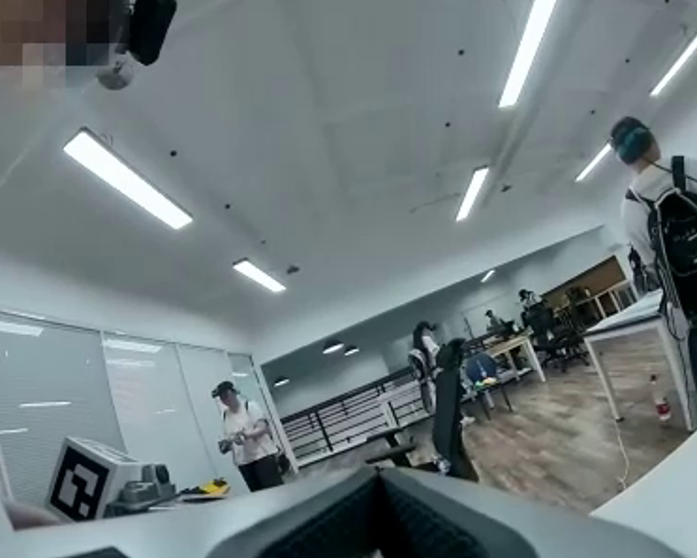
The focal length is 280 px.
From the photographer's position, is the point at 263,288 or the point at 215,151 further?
the point at 263,288

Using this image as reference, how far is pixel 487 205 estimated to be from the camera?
4833 millimetres

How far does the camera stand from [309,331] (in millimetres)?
4706

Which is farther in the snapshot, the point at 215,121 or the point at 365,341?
the point at 365,341

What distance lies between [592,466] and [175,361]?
13.167 ft

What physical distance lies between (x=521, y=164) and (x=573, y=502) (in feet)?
15.932

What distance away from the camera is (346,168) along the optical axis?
357.3 centimetres

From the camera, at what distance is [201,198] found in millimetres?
3186

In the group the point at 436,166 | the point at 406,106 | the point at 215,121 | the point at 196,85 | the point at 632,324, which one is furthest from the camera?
the point at 436,166

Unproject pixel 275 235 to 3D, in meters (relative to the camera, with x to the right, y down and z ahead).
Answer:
(-1.100, -0.656, 4.282)

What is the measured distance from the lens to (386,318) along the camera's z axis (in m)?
4.804

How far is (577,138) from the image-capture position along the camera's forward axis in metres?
3.717

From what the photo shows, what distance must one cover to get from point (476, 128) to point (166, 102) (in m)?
3.526

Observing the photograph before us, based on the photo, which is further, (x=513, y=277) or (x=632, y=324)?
(x=513, y=277)

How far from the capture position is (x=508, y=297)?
4.479m

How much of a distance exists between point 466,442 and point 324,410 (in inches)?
105.66

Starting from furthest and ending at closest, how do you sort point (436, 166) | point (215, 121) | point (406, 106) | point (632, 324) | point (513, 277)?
point (513, 277), point (436, 166), point (406, 106), point (215, 121), point (632, 324)

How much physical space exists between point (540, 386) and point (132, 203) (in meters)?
5.494

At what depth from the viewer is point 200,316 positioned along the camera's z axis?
12.968 ft

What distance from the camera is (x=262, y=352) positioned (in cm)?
482.1

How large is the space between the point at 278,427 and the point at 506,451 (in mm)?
3668

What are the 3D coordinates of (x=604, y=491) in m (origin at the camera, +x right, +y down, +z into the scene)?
(1.293, 1.055, 0.844)

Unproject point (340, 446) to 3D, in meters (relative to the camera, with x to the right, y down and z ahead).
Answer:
(-0.182, 2.783, 4.252)
